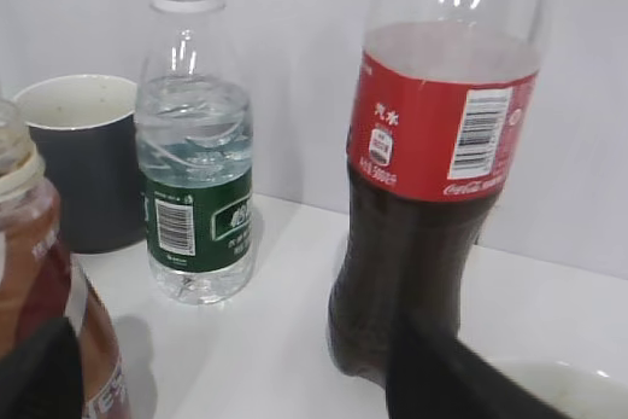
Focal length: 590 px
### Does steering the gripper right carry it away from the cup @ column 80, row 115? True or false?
true

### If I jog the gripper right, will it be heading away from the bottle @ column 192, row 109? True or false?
true

